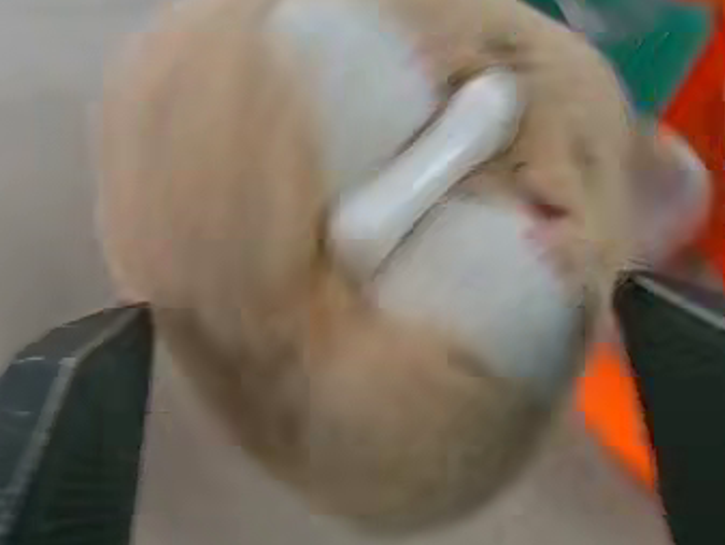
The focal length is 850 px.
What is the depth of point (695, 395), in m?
0.09
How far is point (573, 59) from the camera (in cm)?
11.0
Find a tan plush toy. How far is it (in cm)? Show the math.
Pixel: (384, 188)
Edge pixels: (177, 6), (567, 396)
Size in the image = √((567 − 177)² + (396 − 6)²) = 552 px
Real size ≈ 6.5 cm
Distance from the camera = focal length × real size ÷ size in the image = 850 × 6.5 ÷ 552 = 10.0 cm
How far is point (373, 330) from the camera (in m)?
0.10
